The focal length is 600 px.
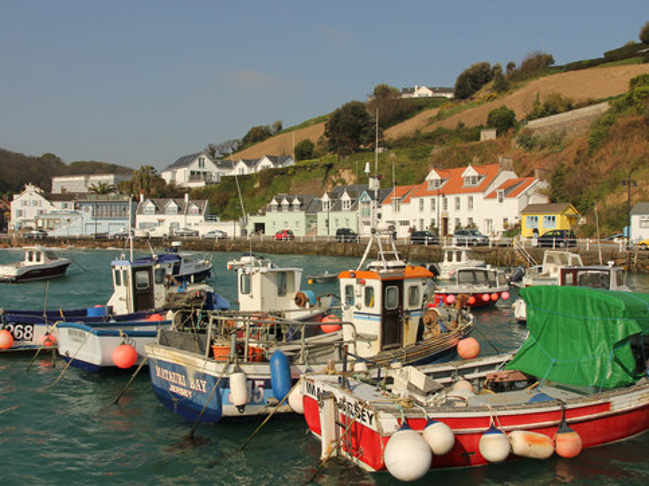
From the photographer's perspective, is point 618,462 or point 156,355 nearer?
point 618,462

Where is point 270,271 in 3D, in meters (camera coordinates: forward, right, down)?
(16.87, -1.52, 0.82)

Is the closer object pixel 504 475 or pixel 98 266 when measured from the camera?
pixel 504 475

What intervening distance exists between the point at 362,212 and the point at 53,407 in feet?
205

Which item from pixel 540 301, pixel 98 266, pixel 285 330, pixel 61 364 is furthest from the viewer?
pixel 98 266

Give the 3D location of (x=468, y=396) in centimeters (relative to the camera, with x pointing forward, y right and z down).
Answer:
(1103, 266, 285)

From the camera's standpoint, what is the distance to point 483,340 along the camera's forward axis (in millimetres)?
21859

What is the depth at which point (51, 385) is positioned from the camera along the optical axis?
636 inches

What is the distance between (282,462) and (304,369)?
1860 mm

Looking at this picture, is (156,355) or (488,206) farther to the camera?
(488,206)

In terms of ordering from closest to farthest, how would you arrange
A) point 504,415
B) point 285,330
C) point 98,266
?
point 504,415 < point 285,330 < point 98,266

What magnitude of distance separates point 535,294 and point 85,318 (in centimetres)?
1376

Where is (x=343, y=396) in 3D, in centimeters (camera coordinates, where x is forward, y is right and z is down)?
(995, 31, 257)

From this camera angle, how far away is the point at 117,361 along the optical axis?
14913 mm

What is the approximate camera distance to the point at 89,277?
46767 mm

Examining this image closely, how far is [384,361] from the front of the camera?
42.8ft

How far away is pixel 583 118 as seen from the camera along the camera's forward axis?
237 ft

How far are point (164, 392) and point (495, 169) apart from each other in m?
56.0

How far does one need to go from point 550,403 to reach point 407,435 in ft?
9.87

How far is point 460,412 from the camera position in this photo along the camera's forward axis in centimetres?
971

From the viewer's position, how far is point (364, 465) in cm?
989

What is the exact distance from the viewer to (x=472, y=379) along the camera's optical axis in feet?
43.1

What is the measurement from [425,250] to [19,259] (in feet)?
143
